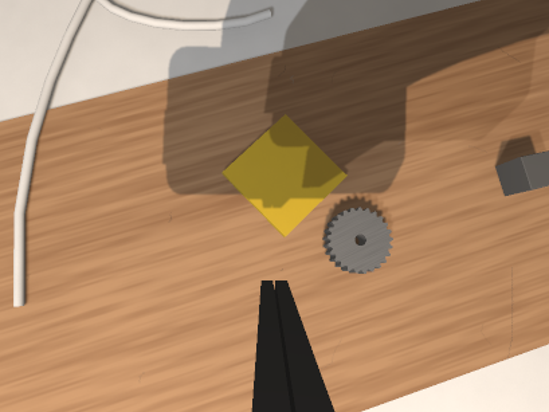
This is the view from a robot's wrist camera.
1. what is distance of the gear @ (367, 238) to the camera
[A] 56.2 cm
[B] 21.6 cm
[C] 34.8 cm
B
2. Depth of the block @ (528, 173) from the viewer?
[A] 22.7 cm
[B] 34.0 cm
A
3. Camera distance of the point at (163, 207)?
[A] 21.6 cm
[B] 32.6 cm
A
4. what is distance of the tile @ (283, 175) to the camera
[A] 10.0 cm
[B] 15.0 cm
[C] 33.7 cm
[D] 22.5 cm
D
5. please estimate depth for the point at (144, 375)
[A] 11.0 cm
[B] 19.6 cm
B
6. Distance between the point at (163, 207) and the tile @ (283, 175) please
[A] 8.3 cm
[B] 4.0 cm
A
